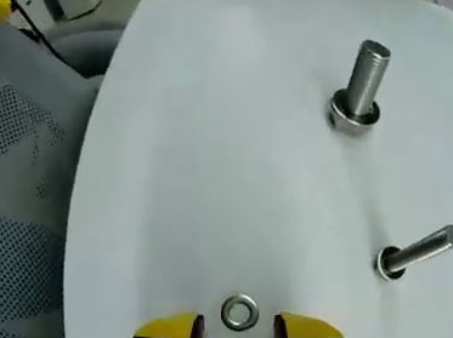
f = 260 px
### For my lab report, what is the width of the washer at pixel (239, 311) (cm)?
1.9 cm.

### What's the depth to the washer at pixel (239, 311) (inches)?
4.9 in.

